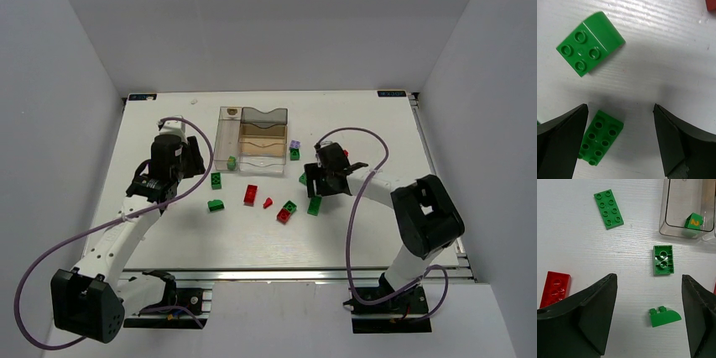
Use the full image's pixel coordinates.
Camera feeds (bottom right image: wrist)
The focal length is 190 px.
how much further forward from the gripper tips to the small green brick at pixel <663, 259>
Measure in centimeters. 11.9cm
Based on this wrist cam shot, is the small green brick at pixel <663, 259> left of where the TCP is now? no
